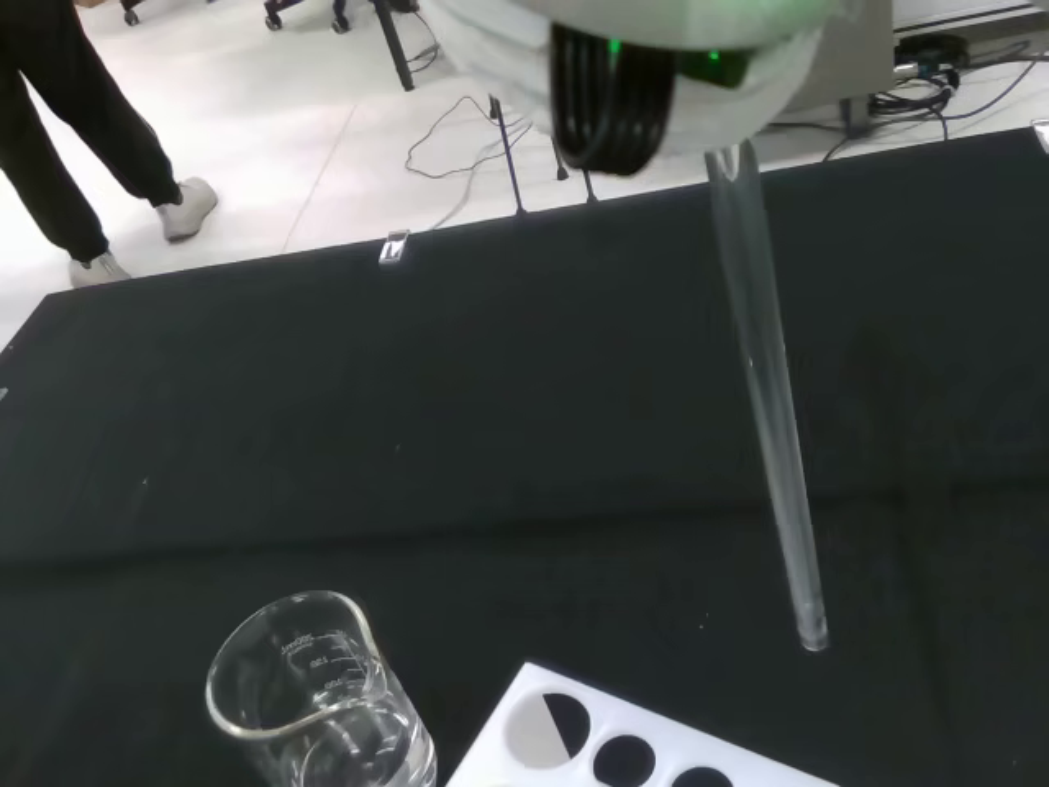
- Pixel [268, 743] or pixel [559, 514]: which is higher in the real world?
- pixel [268, 743]
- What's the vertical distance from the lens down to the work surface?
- 40.0 cm
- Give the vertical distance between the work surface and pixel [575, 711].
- 7.7 cm
